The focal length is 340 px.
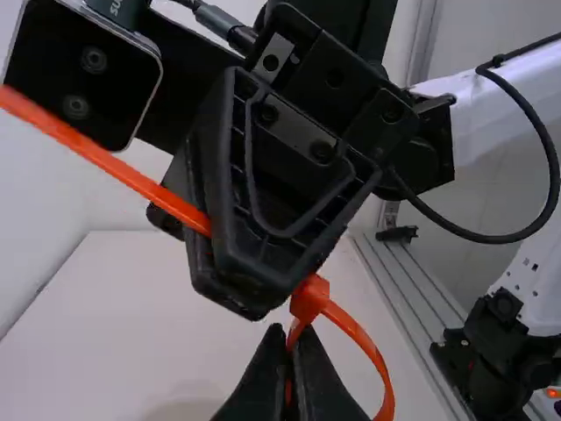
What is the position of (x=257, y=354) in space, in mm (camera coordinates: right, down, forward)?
(-6, 30, 72)

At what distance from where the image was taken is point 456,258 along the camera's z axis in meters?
1.091

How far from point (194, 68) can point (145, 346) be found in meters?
0.533

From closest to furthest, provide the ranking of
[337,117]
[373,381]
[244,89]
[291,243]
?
[291,243] → [244,89] → [337,117] → [373,381]

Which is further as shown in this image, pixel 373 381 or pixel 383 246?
pixel 383 246

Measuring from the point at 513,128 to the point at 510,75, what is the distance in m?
0.036

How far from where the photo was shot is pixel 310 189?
0.377 feet

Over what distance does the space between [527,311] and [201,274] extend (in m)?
0.409

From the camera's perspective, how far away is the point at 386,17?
0.190 metres

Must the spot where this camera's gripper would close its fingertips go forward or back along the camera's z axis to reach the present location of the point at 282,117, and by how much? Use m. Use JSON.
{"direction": "forward", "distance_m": 0.017}

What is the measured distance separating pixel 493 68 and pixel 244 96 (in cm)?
22.1

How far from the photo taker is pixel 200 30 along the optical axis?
0.714 meters

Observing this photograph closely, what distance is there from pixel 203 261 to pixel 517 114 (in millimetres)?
260

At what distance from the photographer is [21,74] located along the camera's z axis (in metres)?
0.105

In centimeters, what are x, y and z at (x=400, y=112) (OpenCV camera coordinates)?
(4.1, -3.7, 12.6)

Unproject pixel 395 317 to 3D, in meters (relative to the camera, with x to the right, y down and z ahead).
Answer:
(0.202, 0.195, 0.641)

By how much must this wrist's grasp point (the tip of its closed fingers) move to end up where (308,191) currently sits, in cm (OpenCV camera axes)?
(0.6, -4.2, 2.1)

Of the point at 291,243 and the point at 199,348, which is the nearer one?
the point at 291,243

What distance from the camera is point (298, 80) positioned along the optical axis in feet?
0.415

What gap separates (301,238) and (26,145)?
0.767m

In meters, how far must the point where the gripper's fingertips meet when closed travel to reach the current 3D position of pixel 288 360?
0.017

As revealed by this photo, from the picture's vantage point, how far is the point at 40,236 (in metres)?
0.688

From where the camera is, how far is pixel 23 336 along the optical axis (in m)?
0.555

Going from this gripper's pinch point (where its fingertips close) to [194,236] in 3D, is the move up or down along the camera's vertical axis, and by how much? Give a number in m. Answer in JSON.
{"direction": "up", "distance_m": 0.030}

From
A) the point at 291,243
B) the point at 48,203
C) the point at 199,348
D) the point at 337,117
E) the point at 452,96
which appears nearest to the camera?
the point at 291,243

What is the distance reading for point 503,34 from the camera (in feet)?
2.548

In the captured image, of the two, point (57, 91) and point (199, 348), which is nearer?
point (57, 91)
